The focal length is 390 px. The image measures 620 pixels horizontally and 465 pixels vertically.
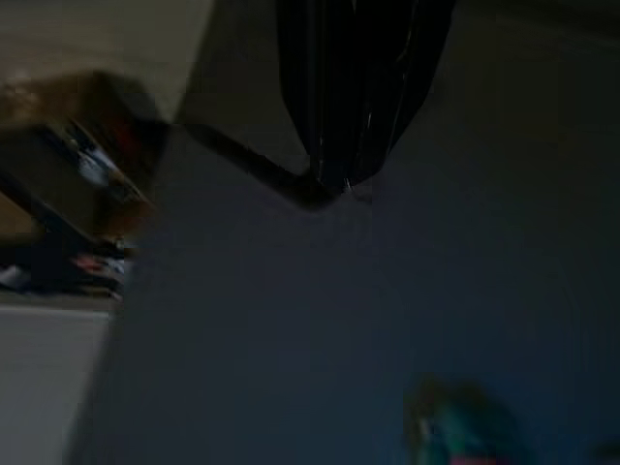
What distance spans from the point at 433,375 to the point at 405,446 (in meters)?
0.064

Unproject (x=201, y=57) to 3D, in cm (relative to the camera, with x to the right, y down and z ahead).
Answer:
(-14.2, -22.5, 48.2)

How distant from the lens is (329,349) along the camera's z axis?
1.082 feet

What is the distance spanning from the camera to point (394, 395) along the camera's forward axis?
320mm

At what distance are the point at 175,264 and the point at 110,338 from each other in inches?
3.05

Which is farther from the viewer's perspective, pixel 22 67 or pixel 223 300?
pixel 22 67

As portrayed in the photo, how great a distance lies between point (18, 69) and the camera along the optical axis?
890mm

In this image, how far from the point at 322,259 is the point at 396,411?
14.5 cm

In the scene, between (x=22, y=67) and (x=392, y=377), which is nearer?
(x=392, y=377)

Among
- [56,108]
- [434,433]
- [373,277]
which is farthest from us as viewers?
[56,108]

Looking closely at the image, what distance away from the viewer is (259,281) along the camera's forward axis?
0.348m

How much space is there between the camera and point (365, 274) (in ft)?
1.223

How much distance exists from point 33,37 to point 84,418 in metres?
0.914

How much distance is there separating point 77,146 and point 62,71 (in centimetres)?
19.7

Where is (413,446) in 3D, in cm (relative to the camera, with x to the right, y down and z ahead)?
(7.5, 16.0, 29.7)

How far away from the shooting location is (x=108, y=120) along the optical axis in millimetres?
906

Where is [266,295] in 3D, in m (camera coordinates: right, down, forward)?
(-0.042, 0.051, 0.343)

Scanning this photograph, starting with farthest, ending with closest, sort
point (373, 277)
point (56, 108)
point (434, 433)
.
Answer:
point (56, 108) > point (373, 277) > point (434, 433)

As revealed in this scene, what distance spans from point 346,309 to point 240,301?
0.094 m

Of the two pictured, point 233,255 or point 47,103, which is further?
point 47,103

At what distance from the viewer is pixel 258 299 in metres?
0.339

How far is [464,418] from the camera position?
292 mm

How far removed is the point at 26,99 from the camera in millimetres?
859
